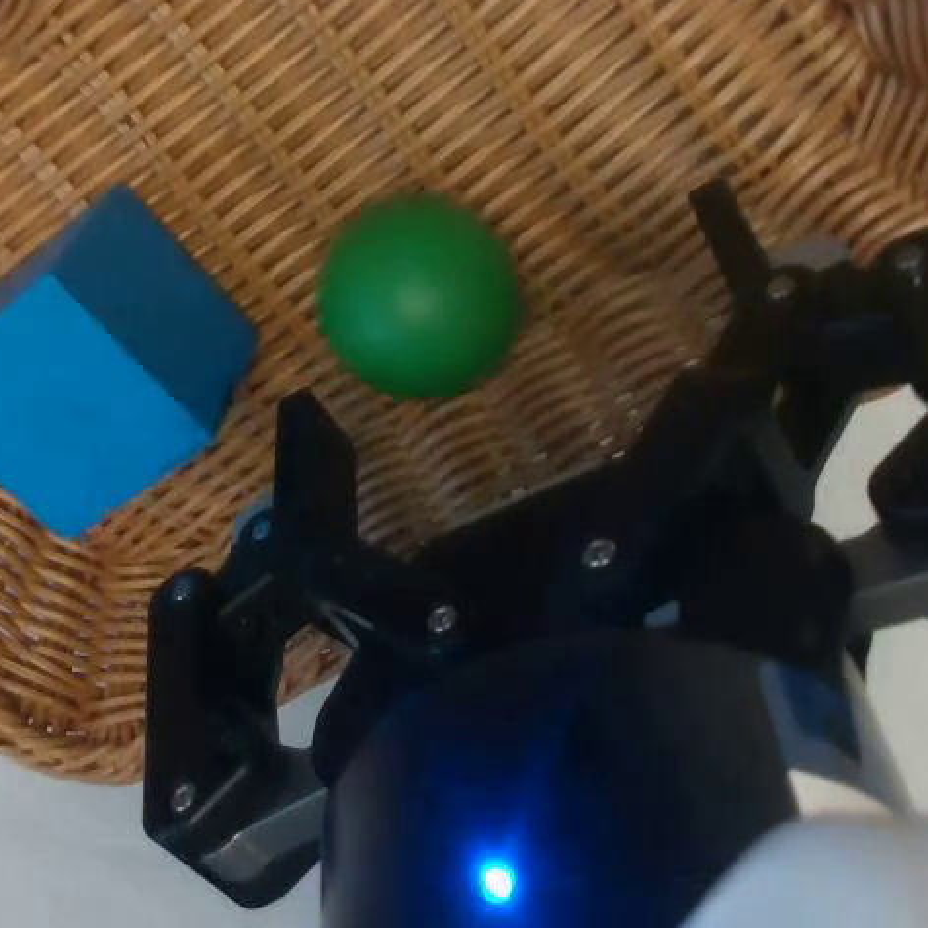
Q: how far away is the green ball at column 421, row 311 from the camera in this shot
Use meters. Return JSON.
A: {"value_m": 0.25}
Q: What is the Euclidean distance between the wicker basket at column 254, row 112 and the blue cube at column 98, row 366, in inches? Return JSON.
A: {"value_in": 3}
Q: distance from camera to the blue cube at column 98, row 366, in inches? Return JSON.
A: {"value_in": 10}
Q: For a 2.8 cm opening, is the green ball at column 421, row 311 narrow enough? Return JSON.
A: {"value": false}
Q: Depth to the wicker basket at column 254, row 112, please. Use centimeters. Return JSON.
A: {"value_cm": 27}
